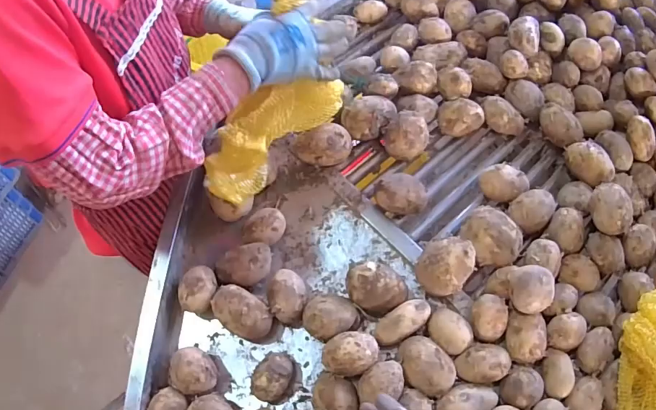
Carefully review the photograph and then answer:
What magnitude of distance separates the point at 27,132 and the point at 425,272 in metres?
0.47

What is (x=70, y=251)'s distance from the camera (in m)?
1.46

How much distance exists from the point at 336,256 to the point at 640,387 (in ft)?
1.50

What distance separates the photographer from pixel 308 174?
0.67m

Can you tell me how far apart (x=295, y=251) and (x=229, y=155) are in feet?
0.58

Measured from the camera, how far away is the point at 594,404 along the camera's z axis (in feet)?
1.47

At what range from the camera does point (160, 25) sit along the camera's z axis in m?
0.47

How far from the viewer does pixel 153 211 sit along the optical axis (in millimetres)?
587

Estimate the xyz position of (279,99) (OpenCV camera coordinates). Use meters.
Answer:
(-0.058, -0.128, 0.523)

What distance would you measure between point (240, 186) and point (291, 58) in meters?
0.20

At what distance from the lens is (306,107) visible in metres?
0.56

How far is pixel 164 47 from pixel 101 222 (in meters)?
0.26

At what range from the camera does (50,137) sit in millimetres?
302

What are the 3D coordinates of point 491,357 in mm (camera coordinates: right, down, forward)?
(201, 179, 490)

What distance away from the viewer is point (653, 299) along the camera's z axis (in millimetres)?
436

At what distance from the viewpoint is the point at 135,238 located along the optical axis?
0.61 metres

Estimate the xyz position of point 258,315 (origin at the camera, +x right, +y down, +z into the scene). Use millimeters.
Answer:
(-88, 138, 542)
